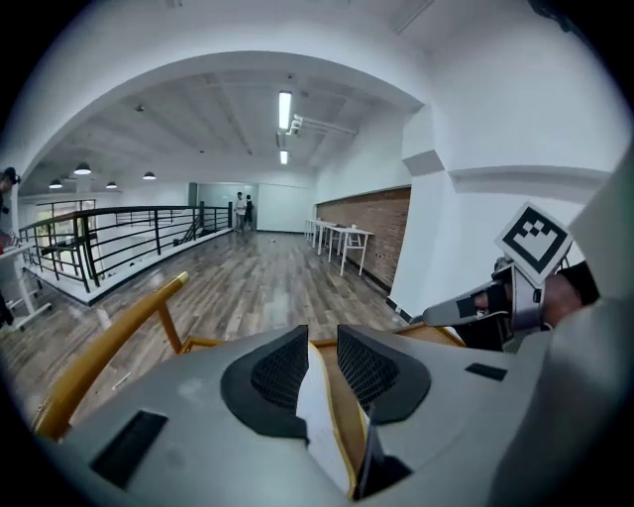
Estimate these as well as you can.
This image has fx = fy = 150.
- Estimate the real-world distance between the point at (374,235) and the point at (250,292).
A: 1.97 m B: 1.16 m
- A
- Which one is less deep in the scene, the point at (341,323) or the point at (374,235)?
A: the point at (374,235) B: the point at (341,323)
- B
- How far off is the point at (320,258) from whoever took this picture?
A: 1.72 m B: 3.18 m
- B
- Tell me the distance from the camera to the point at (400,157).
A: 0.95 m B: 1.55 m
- B
